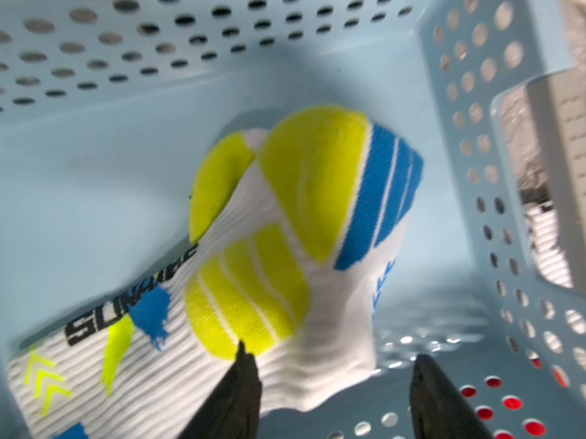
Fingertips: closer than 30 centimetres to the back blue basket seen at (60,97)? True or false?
True.

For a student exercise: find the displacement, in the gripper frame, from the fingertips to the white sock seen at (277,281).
Left 2.2 centimetres; up 0.5 centimetres; forward 3.2 centimetres.

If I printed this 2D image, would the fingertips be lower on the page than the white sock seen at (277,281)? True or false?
True.

